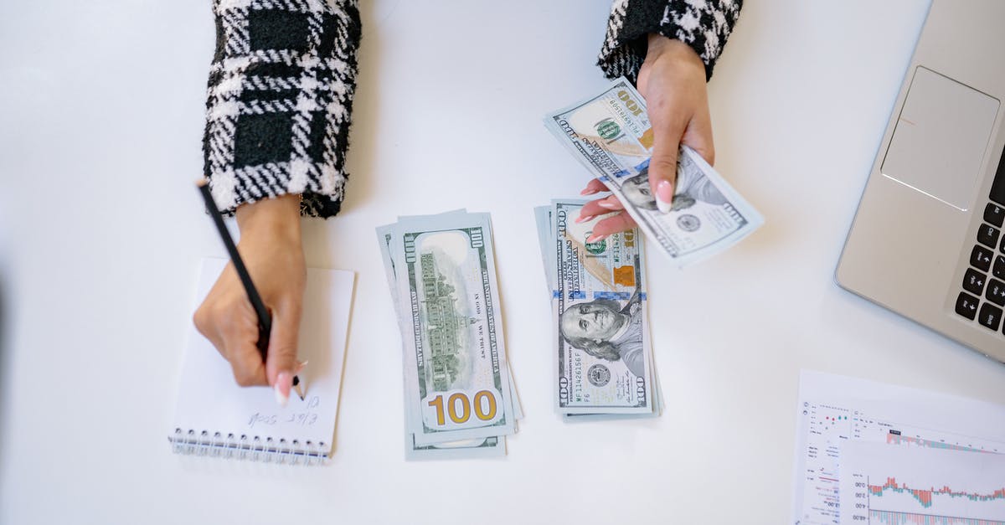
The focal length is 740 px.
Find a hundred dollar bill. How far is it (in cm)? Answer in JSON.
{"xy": [409, 438], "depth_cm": 49.7}
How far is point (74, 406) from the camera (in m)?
0.496
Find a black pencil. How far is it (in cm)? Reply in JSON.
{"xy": [242, 274], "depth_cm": 46.7}
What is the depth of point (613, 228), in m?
0.537
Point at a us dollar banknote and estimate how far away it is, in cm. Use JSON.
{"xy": [450, 331], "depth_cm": 52.1}
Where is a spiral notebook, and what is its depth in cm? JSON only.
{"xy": [256, 405], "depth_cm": 49.7}
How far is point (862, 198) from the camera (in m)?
0.553
